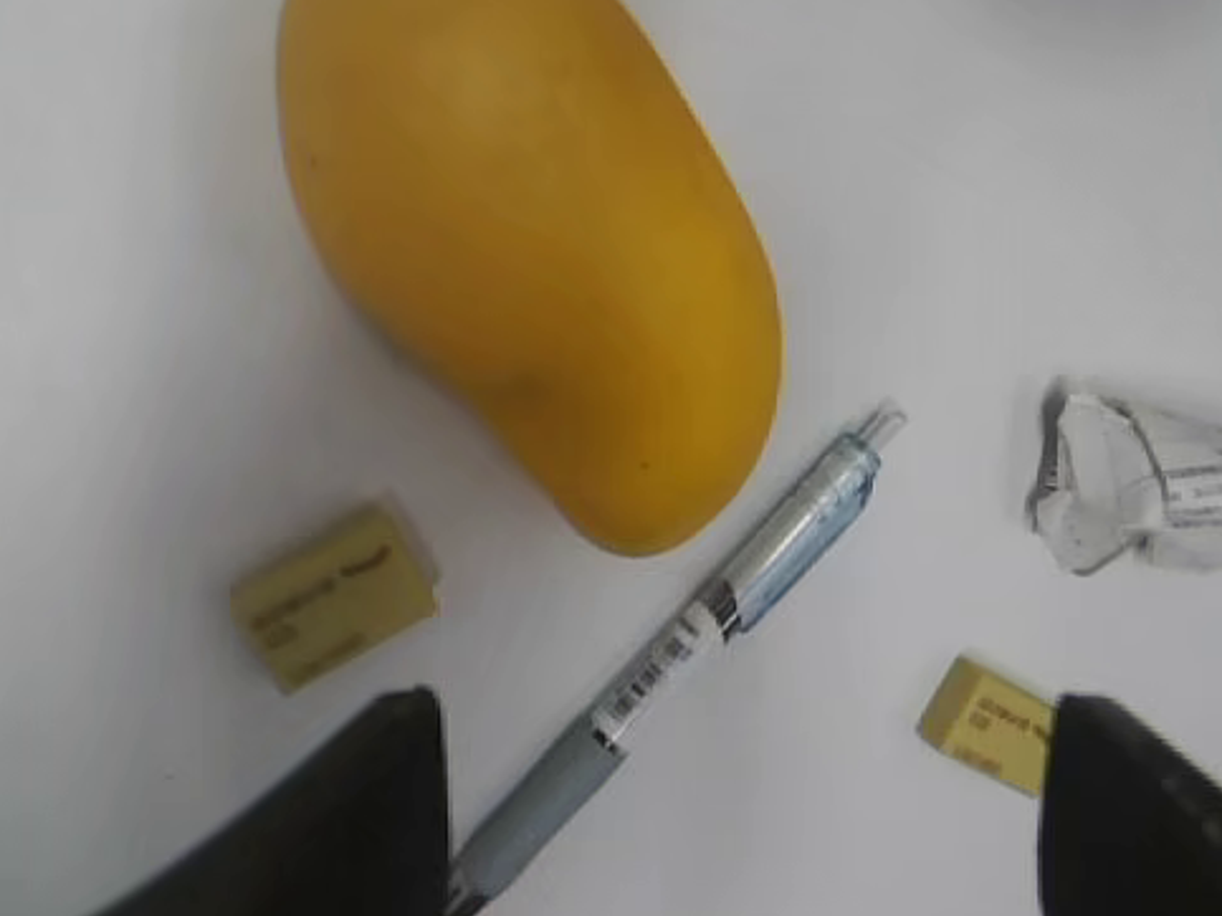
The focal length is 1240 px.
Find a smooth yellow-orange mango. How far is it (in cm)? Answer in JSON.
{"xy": [517, 193], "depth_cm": 19.4}
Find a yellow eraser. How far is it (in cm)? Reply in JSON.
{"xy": [352, 585], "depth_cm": 23.6}
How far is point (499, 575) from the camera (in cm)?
25.8
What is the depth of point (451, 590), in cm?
25.5
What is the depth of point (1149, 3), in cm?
28.3
